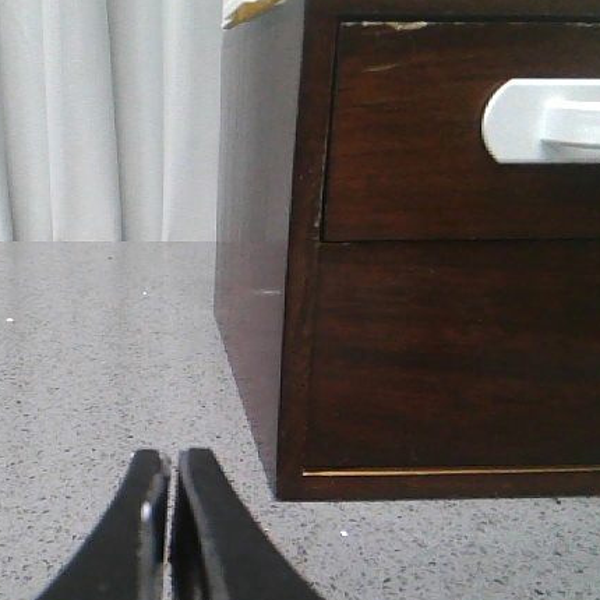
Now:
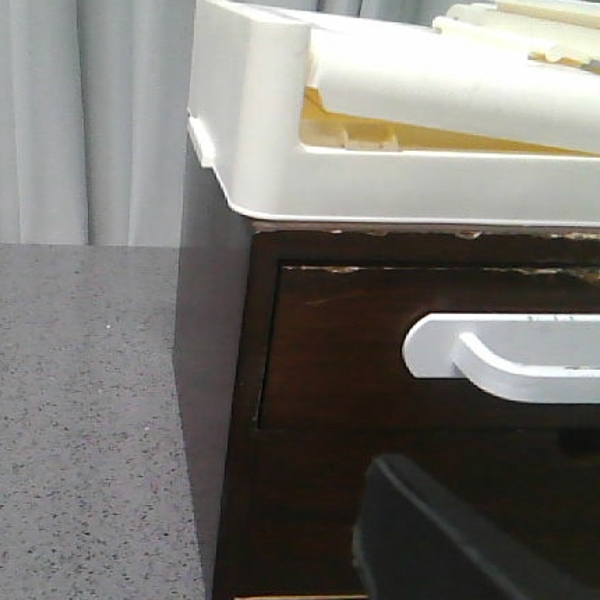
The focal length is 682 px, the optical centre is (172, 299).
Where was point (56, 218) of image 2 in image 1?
[88, 213]
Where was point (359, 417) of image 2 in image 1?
[436, 222]
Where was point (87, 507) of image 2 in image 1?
[129, 417]
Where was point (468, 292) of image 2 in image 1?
[551, 53]
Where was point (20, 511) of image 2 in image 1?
[55, 421]
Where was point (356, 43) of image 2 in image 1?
out of view
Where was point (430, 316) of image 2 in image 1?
[511, 81]
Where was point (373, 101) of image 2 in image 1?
out of view
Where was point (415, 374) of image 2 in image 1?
[498, 158]
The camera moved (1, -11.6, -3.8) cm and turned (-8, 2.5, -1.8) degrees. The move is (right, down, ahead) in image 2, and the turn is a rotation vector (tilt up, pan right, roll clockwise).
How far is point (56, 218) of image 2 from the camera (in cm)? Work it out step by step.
Match in image 1: (88, 213)
Lens distortion: small
With the camera's turn undone = (88, 213) rotated by (8, -2.5, 1.8) degrees = (59, 110)
Shift in y = 110 - 218 = -108 px
Pixels from centre = 110 - 299 = -189 px
Depth = (focal length * move down - pixels from centre * move ahead) / shift = (682 * (-11.6) - (-189) * (-3.8)) / (-108) = (-7911.2 - 718.2) / (-108) = -8629.4 / (-108) = 79.9 cm
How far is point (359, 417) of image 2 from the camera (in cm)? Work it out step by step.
Match in image 1: (436, 222)
Lens distortion: small
With the camera's turn undone = (436, 222) rotated by (8, -2.5, 1.8) degrees = (412, 133)
Shift in y = 133 - 417 = -284 px
Pixels from centre = 133 - 299 = -166 px
Depth = (focal length * move down - pixels from centre * move ahead) / shift = (682 * (-11.6) - (-166) * (-3.8)) / (-284) = (-7911.2 - 630.8) / (-284) = -8542 / (-284) = 30.1 cm
